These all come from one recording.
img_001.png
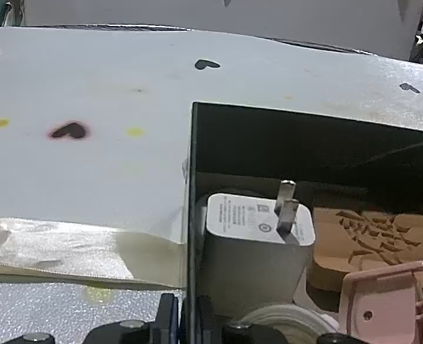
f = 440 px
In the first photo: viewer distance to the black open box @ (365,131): 23.1cm.
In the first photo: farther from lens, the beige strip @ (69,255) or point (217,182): Point (217,182).
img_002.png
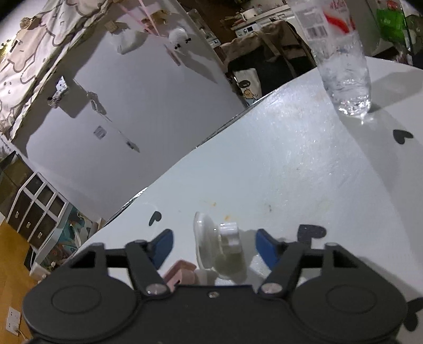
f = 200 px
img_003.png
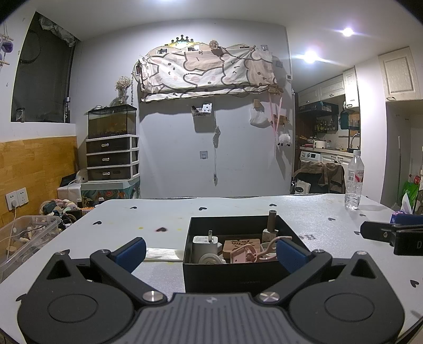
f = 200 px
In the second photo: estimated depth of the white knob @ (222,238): 15.7cm.
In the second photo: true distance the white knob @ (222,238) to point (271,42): 93.1cm.
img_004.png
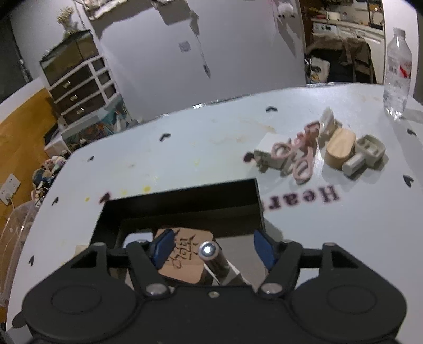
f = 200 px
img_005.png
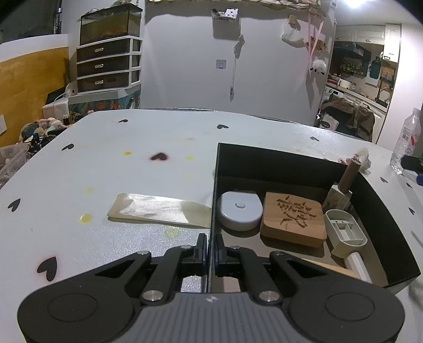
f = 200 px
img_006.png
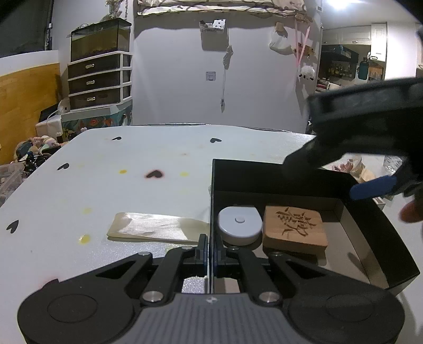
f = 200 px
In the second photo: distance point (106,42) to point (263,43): 71.7cm.
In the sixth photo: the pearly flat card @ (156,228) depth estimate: 21.8cm.
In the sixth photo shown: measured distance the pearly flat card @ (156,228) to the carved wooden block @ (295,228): 15.7cm.
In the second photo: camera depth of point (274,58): 75.5cm.
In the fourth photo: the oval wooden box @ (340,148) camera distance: 25.3cm.
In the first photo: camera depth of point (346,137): 23.6cm.
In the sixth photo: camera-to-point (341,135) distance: 8.6cm.
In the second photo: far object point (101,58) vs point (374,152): Point (101,58).
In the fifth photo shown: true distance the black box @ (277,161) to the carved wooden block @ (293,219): 7.2cm.
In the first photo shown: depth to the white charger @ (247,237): 16.9cm.
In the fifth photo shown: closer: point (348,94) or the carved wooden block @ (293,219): The carved wooden block @ (293,219).
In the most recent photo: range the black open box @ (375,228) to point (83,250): 33.6cm.
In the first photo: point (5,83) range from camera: 38.7cm.
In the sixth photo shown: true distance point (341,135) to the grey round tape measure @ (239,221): 14.7cm.
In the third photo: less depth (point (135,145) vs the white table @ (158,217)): The white table @ (158,217).
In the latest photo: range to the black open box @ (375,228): 16.8cm.
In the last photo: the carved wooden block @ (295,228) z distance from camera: 20.4cm.
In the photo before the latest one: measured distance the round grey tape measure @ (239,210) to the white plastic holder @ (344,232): 13.6cm.
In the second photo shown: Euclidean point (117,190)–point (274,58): 105.7cm.
